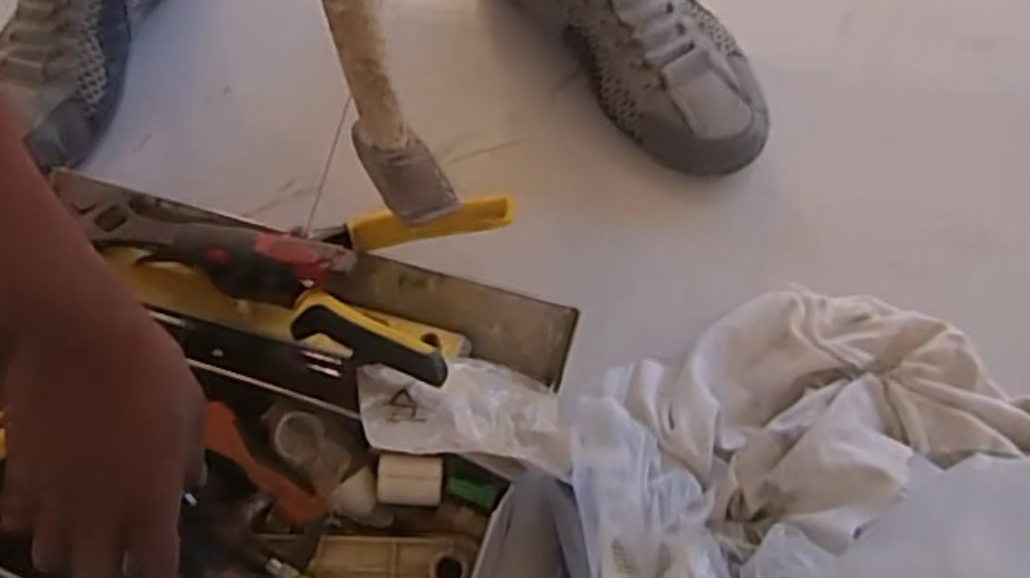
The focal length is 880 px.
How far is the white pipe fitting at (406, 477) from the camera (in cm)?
49.4
